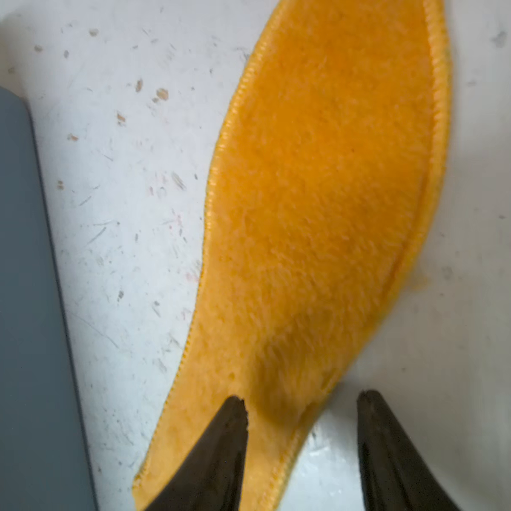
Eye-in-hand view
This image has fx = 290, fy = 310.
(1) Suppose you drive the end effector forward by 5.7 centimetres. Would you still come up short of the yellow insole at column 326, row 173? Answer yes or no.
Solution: No
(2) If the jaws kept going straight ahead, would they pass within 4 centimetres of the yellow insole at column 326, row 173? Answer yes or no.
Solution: No
